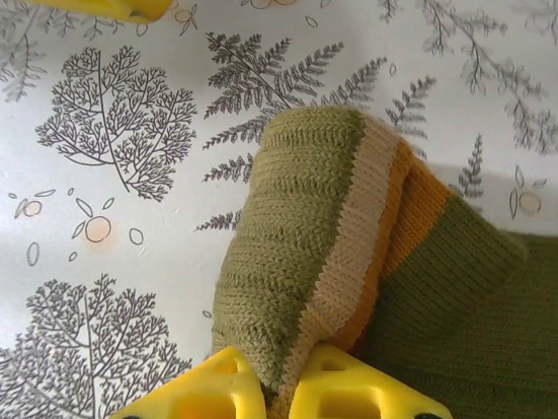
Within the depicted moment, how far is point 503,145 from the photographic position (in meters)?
0.140

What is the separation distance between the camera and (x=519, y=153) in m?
0.138

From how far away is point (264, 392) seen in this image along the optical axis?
0.071m

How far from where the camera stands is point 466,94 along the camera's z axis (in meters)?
0.148

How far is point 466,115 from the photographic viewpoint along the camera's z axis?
0.475 ft

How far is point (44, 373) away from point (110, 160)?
2.86 inches

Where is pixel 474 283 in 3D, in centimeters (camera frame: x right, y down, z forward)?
(5.2, 2.0, 10.5)

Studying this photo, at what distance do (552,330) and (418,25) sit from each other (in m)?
0.121

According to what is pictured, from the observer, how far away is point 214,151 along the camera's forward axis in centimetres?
14.2

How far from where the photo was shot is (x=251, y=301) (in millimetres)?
82

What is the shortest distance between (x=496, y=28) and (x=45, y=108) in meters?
0.180

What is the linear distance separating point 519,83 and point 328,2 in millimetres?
81

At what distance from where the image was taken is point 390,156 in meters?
0.096

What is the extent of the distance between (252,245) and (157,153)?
7.2 centimetres

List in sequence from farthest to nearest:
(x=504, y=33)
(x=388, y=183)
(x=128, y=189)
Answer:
(x=504, y=33) → (x=128, y=189) → (x=388, y=183)

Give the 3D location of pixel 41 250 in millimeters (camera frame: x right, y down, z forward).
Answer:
(-80, 14, 130)

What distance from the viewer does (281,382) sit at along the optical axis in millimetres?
72

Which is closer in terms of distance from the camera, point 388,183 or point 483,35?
point 388,183

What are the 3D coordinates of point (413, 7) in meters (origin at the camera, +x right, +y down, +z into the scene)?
(0.055, -0.083, 0.164)

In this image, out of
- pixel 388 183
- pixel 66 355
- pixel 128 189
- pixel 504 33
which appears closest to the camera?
pixel 388 183

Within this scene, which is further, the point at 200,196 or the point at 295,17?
the point at 295,17

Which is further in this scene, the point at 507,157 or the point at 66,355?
the point at 507,157

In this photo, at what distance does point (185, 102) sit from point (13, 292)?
8.8 cm
